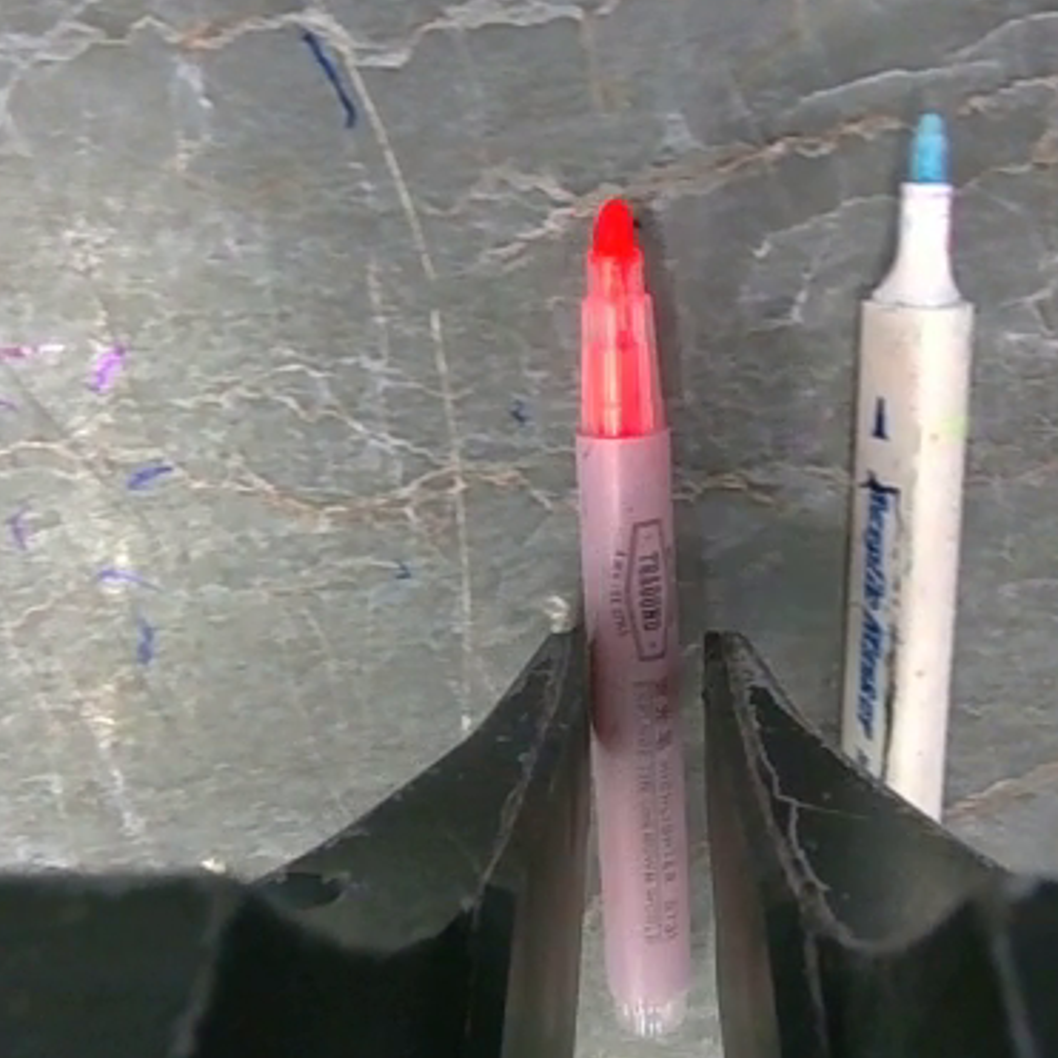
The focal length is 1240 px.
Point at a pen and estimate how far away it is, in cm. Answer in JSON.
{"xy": [620, 434], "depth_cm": 13.9}
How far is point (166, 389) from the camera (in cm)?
14.5
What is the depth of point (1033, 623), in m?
0.159
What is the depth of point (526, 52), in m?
0.137
